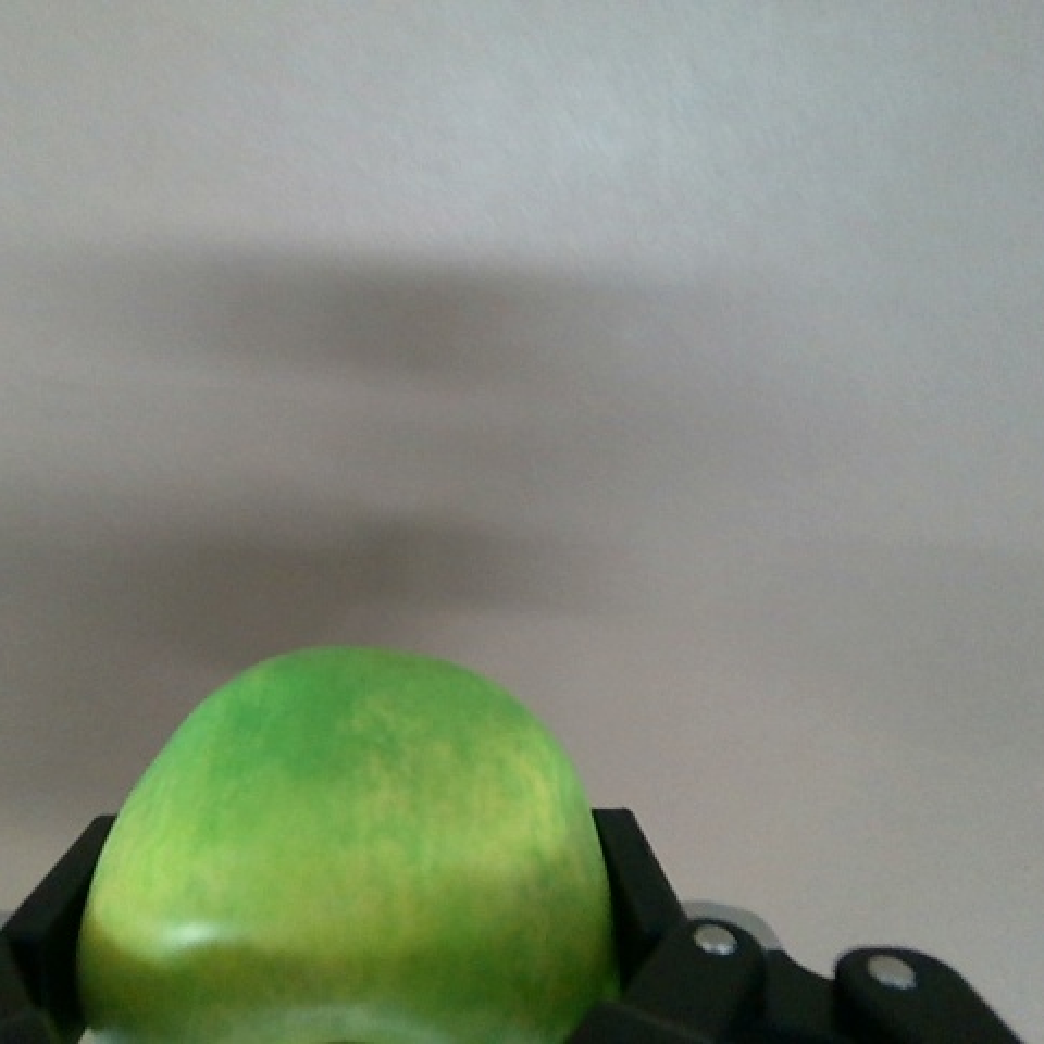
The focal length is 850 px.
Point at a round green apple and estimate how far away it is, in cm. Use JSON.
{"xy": [355, 858], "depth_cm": 10.7}
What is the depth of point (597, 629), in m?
0.325
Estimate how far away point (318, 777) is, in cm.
11.5
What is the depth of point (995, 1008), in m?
0.373
